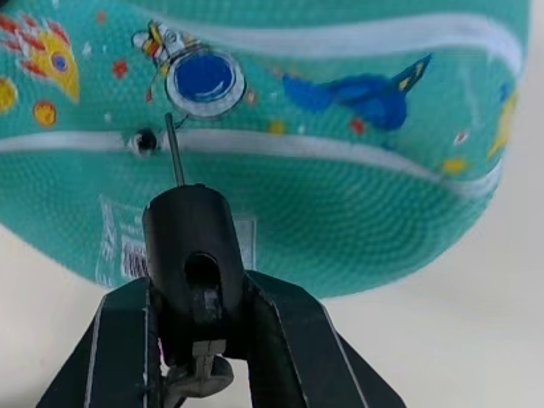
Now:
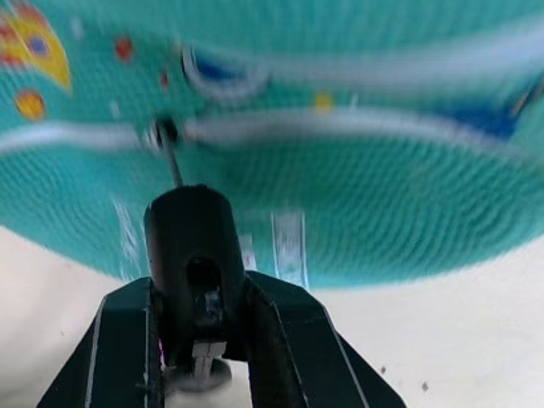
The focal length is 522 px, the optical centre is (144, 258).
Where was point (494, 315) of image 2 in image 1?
[439, 361]
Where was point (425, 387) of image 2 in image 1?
out of view
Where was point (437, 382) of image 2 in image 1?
out of view
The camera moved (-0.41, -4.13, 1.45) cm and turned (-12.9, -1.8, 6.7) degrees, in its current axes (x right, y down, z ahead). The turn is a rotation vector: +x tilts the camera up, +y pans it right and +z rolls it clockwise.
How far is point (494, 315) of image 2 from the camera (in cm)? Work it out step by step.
Match in image 1: (439, 361)
Lens distortion: too large to triangulate
Depth by eye ≈ 19.3 cm
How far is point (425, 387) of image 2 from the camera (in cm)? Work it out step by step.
Match in image 1: out of view, so can't triangulate
Depth by eye ≈ 20.1 cm
